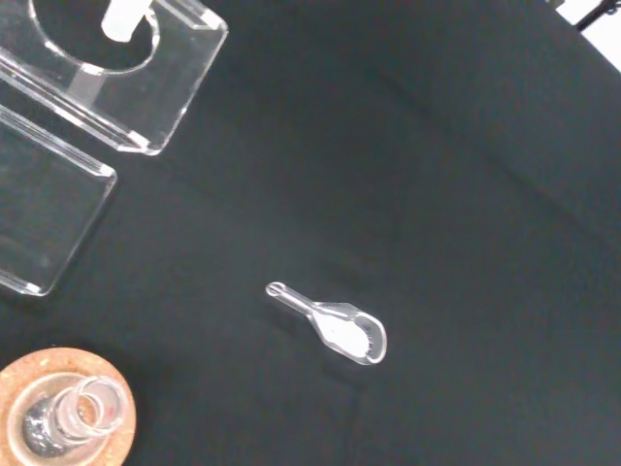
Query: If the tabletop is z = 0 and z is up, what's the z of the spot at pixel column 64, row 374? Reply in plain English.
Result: It's 30 millimetres up.
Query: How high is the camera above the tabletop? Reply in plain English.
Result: The camera is at 370 millimetres.
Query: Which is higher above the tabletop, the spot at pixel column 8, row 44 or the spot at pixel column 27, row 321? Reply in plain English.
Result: It's the spot at pixel column 8, row 44.
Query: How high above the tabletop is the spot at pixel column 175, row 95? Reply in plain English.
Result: Its height is 178 millimetres.
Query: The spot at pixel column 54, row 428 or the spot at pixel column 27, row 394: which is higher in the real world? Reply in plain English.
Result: It's the spot at pixel column 54, row 428.
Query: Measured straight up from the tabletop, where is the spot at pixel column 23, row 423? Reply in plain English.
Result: It's 30 millimetres up.
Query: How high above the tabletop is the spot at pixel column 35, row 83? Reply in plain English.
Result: It's 177 millimetres up.
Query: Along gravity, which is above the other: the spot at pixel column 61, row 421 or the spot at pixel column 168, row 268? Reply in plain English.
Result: It's the spot at pixel column 61, row 421.
